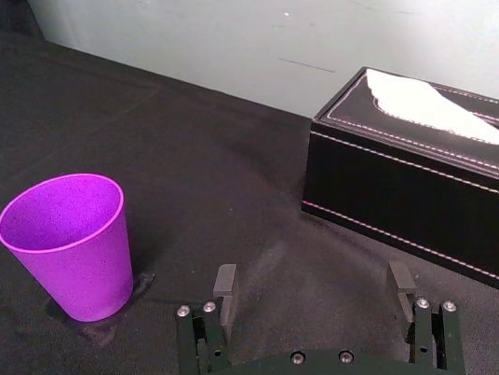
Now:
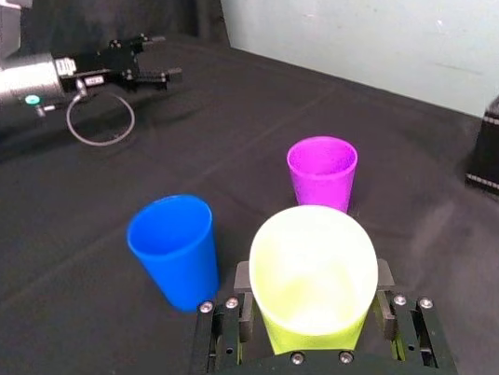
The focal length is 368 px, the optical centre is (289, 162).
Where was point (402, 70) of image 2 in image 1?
[254, 67]
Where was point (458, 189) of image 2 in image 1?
[292, 221]
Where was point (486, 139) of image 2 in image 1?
[315, 154]
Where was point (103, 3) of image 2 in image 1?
out of view
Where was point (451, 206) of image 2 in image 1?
[282, 247]
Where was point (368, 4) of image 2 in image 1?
out of view
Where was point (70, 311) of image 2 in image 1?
out of view
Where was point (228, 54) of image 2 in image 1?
[23, 46]
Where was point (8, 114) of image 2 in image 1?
out of view
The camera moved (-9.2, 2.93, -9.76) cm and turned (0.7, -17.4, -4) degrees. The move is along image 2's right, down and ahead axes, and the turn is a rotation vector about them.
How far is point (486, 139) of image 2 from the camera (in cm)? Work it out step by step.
Match in image 1: (315, 154)
Lens distortion: small
Without the rotation = (315, 154) rotated by (-0.7, 17.4, 4) degrees = (434, 164)
Disparity in x = 434 - 486 = -52 px
Pixels from centre = 434 - 289 = 145 px
Depth = (focal length · move right - pixels from centre · move ahead) / disparity = (368 · (-9.2) - 145 · (-9.76)) / (-52) = (-3385.6 - (-1415.2)) / (-52) = -1970.4 / (-52) = 37.9 cm
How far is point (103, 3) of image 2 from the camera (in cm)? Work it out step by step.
Match in image 1: out of view, so can't triangulate
Depth by eye ≈ 85.8 cm
